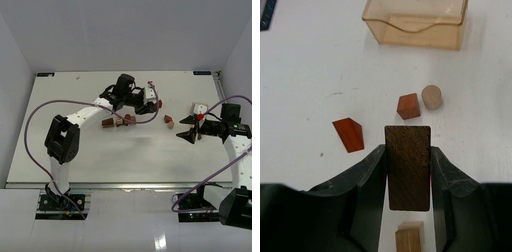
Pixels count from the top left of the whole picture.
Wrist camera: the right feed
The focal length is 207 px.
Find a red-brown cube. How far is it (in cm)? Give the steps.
Location: (409, 106)
Edge pixels: (397, 108), (418, 104)
Apparent span = √((418 − 397)² + (108 − 104)²) = 21 px
Real span ≈ 3.3 cm
Distance = focal length × real span ÷ apparent span = 207 × 3.3 ÷ 21 = 32.5 cm
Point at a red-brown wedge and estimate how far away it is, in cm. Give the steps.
Location: (349, 135)
Edge pixels: (343, 118), (359, 150)
Apparent span = √((359 − 343)² + (150 − 118)²) = 36 px
Real span ≈ 5.8 cm
Distance = focal length × real span ÷ apparent span = 207 × 5.8 ÷ 36 = 33.3 cm
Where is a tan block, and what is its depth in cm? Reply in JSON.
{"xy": [409, 238], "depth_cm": 24.5}
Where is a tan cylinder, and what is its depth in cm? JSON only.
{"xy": [432, 97], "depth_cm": 30.6}
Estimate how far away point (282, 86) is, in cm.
40.1
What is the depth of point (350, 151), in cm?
33.6
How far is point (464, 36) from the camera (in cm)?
35.8
